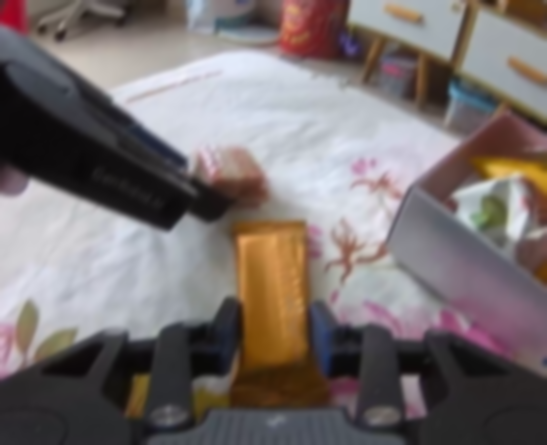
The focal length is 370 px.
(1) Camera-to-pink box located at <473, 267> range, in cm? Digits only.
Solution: 15.6
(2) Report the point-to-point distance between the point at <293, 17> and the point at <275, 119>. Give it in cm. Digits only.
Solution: 115.4
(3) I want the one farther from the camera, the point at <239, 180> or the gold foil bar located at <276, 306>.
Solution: point at <239, 180>
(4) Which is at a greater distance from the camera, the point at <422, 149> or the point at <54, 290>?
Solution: point at <422, 149>
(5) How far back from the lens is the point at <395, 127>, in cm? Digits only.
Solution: 31.8
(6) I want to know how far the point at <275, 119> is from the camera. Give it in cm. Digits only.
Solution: 30.7
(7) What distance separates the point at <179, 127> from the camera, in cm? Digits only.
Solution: 28.9
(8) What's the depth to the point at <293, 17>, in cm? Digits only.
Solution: 123.1
